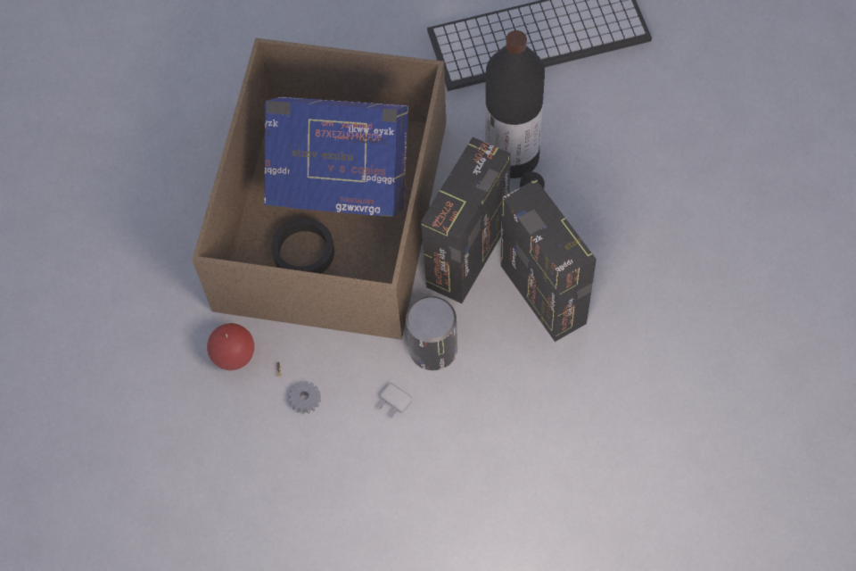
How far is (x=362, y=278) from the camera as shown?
87.53 inches

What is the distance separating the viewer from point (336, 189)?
2140mm

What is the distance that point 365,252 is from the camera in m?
2.245

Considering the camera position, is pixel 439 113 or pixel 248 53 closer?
pixel 439 113

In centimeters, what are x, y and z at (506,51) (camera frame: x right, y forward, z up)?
(11.3, 206.2, 33.8)

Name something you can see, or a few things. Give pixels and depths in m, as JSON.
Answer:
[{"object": "keyboard", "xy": [544, 30], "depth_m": 2.412}, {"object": "charger", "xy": [394, 399], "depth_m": 2.112}]

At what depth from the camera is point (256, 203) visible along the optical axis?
2.292 meters

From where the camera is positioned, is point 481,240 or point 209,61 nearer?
point 481,240

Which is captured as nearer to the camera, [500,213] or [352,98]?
[500,213]

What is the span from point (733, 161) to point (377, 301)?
65.1cm

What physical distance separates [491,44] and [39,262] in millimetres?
825

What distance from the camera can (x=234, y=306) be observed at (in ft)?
7.141

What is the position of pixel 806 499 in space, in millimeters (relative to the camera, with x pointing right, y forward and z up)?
(541, 2040, -305)

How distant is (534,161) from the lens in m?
2.284

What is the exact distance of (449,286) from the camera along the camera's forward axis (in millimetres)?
2169

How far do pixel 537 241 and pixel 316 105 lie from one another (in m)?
0.395

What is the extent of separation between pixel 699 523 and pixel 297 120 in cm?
83.0

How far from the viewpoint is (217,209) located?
212.7cm
